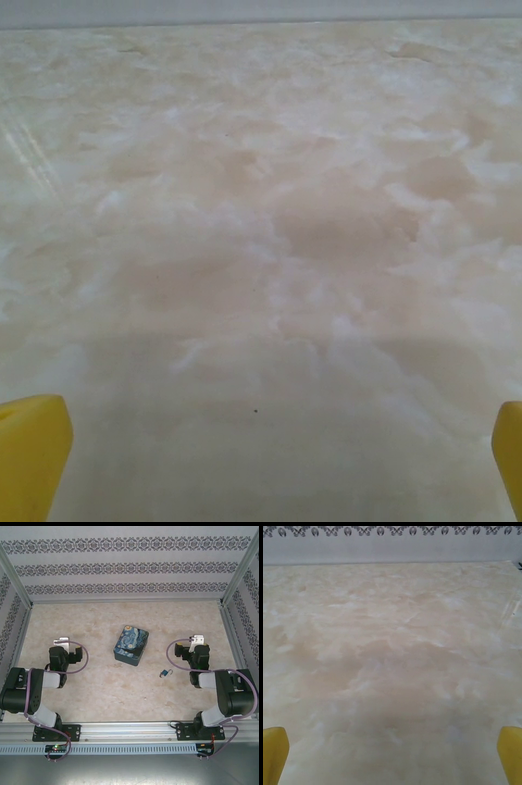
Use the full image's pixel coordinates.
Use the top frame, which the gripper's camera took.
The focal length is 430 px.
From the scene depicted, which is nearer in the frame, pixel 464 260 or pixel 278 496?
pixel 278 496

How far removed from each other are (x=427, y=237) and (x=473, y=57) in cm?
18.9

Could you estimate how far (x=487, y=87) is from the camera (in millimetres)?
282

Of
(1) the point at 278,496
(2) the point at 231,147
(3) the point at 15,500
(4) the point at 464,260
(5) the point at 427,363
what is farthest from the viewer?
(2) the point at 231,147

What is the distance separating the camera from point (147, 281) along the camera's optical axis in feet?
0.648

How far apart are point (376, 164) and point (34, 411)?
0.206 meters

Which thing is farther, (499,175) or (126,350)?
(499,175)

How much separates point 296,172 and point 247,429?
0.463ft

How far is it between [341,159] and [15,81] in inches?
9.99

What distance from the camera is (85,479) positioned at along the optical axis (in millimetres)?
146

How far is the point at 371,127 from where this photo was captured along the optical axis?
26.0cm

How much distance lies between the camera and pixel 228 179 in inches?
9.36

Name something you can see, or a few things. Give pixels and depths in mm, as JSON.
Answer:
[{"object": "table", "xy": [24, 152], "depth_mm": 267}]

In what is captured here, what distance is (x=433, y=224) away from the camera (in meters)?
0.208

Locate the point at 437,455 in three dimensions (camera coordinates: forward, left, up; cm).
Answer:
(14.2, -6.0, -6.7)

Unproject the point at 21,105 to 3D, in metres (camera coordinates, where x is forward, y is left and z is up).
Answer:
(0.302, 0.166, 0.108)

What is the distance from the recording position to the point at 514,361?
16.1cm

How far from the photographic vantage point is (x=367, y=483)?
5.45 inches
